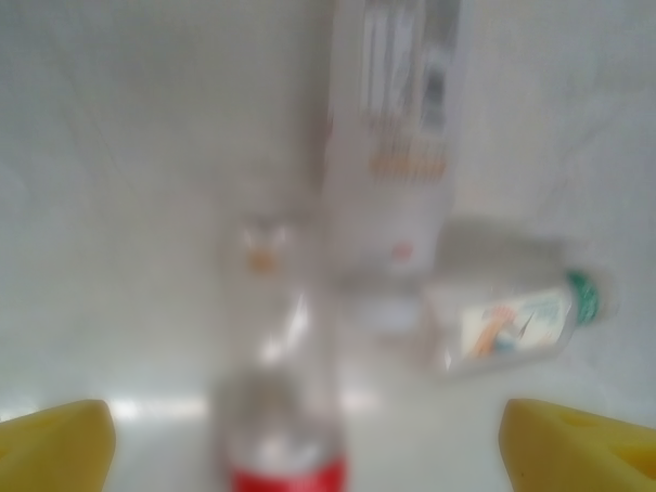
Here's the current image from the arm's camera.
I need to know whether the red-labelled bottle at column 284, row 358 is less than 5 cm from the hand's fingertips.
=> nope
